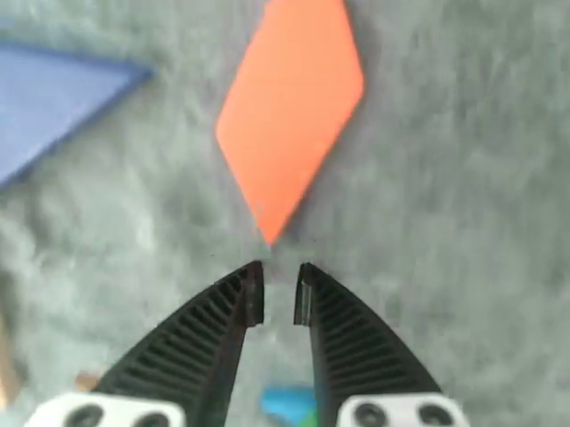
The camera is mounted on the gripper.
Q: How much farther from the viewer is the point at (497,223) than the point at (267,16), in centimeters? Just the number.
A: 2.5
Q: From where this photo was taken, how far away is the orange parallelogram at pixel (289,107), in centimeters? Just the number.
A: 9.5
Q: depth of the blue triangle at pixel (53,88)
Report lengths in centimeters. Just the number.
A: 9.6
Q: Looking at this photo, what's the depth of the point at (205,406), in centimeters? Just the number.
A: 7.8
